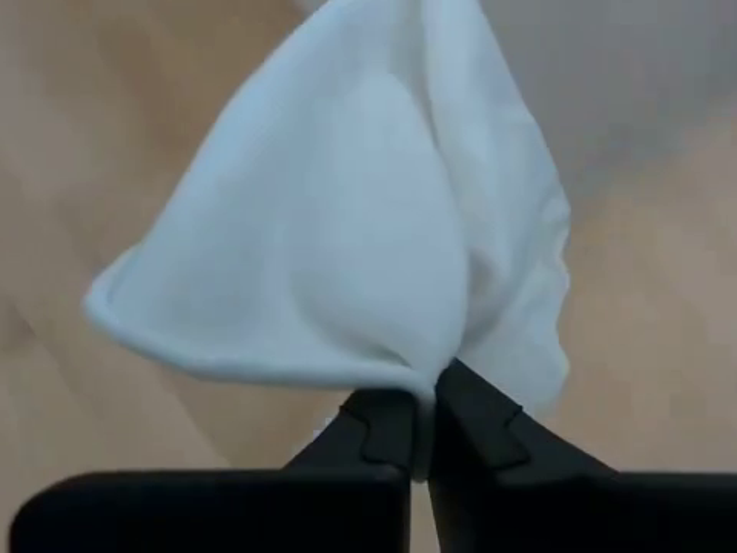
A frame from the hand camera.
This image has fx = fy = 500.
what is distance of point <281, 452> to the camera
About 266 mm from the camera.
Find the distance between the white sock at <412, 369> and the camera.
About 89 mm from the camera.
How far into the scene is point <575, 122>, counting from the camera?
322 mm, roughly.
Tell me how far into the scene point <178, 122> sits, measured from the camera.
Maybe 306 mm.
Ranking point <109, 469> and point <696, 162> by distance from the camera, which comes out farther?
I'd go with point <696, 162>.
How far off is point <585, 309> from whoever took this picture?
The depth is 295 mm.
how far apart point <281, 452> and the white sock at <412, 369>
Approximately 201 mm.
